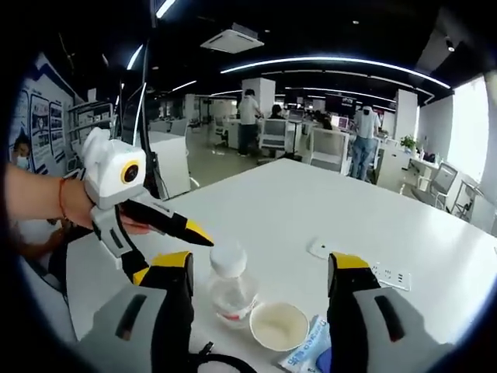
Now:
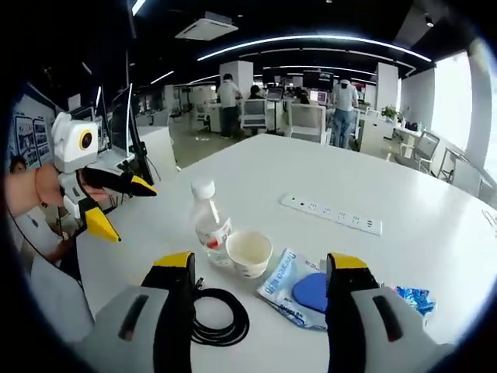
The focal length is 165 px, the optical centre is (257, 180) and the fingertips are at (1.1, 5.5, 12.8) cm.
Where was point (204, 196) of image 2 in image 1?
[233, 273]
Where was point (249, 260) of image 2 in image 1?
[276, 341]
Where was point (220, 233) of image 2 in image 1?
[245, 310]
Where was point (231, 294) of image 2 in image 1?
[245, 362]
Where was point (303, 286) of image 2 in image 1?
[330, 355]
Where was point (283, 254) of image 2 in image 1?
[314, 323]
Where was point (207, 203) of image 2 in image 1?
[234, 280]
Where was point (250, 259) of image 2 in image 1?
[277, 339]
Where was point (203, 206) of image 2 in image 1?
[227, 282]
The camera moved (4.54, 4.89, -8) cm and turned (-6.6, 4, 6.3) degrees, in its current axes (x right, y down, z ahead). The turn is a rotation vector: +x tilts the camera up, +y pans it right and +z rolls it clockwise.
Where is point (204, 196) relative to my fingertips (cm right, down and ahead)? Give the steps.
In image 1: (233, 273)
Lens distortion: too large to triangulate
Depth by eye ~ 20.8 cm
Right of the camera ~ -6.9 cm
Down from the camera ~ 2.1 cm
From the fingertips = (right, down, depth) - fingertips = (-6.9, 2.1, 20.8) - (1.1, 5.5, 12.8) = (-8.0, -3.4, 8.0) cm
Between the fingers? no
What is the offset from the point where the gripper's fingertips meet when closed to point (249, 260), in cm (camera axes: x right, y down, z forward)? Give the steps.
In image 1: (276, 341)
Lens distortion: too large to triangulate
Depth by eye ~ 21.5 cm
Right of the camera ~ -1.1 cm
Down from the camera ~ 11.5 cm
From the fingertips = (right, down, depth) - fingertips = (-1.1, 11.5, 21.5) - (1.1, 5.5, 12.8) = (-2.2, 6.0, 8.7) cm
Between the fingers? no
